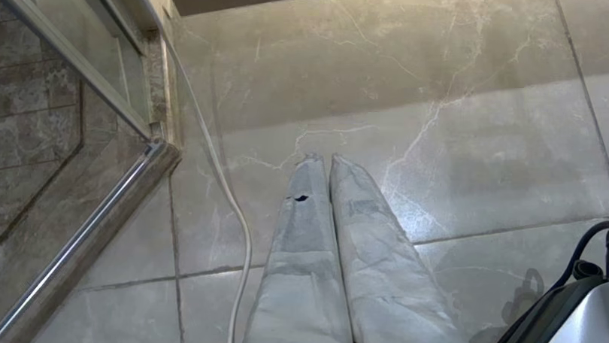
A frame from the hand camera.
1. Find the real distance, not the image one, between the surface at (455, 228) and the surface at (119, 222). Answer in cm. Round it. Answer in a sentence.
Taking depth into account, the surface at (455, 228) and the surface at (119, 222) are 44 cm apart.
2. Find the real distance, not the image one, between the surface at (171, 304) and the surface at (475, 39). Answer in cm. Round it. Answer in a sentence.
Taking depth into account, the surface at (171, 304) and the surface at (475, 39) are 55 cm apart.
3. Find the real distance, not the image one, between the surface at (555, 122) and the surface at (537, 78). Answer in cm. Round it. Answer in a sentence.
Taking depth into account, the surface at (555, 122) and the surface at (537, 78) are 7 cm apart.
4. Given the surface at (171, 304) and the surface at (537, 78), return the one closer to the camera. Answer in a sentence.
Between the surface at (537, 78) and the surface at (171, 304), the nearer to the camera turns out to be the surface at (171, 304).
5. Find the distance between the surface at (455, 228) and the camera. Answer in cm. Round it. Answer in a sentence.
Seen from the camera, the surface at (455, 228) lies at a depth of 63 cm.
